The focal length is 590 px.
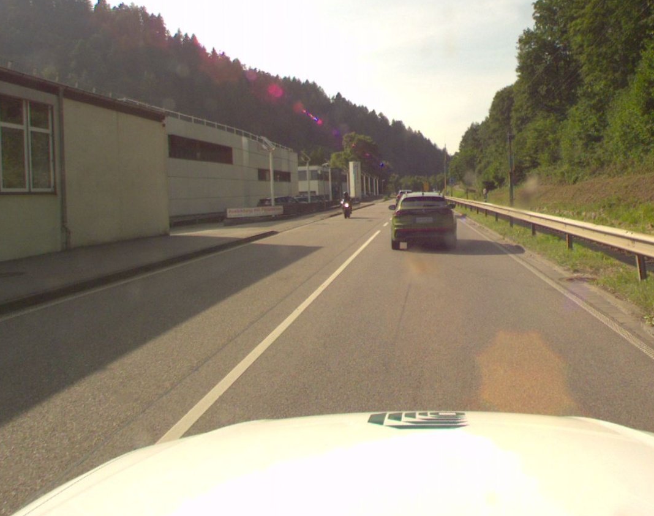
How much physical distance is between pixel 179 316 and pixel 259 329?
58.9 inches

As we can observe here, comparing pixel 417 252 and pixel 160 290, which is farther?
pixel 417 252

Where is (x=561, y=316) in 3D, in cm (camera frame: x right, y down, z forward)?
(286, 69, 696)

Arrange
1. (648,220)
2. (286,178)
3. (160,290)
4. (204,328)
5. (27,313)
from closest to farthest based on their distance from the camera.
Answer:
(204,328), (27,313), (160,290), (648,220), (286,178)

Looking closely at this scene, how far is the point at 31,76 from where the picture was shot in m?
14.8

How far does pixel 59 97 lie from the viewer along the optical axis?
15455mm

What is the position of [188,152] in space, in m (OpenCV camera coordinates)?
(-9.36, -7.44, 42.86)

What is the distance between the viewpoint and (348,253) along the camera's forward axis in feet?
50.5

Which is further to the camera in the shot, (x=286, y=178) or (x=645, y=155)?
(x=286, y=178)

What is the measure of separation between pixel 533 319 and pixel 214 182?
41.5 m

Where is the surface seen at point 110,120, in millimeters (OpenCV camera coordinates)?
(-6222, -4054, 18199)

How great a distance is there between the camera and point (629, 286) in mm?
7712

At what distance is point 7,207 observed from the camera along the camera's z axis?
14126 mm

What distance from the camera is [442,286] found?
375 inches

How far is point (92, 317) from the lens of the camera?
327 inches

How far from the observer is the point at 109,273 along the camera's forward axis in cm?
1178

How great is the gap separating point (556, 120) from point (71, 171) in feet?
216

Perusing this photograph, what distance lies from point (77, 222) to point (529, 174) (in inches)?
2549

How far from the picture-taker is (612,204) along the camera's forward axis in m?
30.3

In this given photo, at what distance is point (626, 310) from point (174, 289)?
7020 millimetres

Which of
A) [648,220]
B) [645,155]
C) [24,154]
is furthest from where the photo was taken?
[645,155]

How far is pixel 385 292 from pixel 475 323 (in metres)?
2.66
